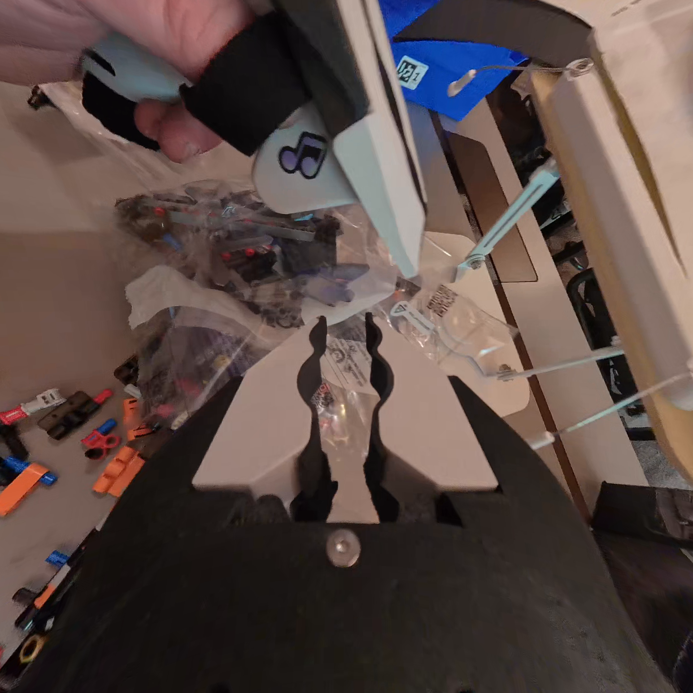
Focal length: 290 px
Where along the depth axis is the spot at column 555, row 173, counting from the camera?
A: 22cm
B: 43cm
A
The spot at column 253, row 217 closer than 10cm to the lens?
A: No
B: Yes
A
hey which is further back, the spot at column 22, row 482 or the spot at column 55, row 324
A: the spot at column 22, row 482
B: the spot at column 55, row 324
B
The spot at column 320, row 72 vs the spot at column 667, row 220: is the first one nearer the camera?
A: No
B: Yes
B
Roughly how far is the spot at column 667, row 220 from the spot at column 257, row 305 in the actual scene?
A: 24cm
B: 39cm
A
How far does the camera sit from the spot at column 257, row 305?
A: 41cm
B: 81cm
C: 20cm
D: 10cm
C
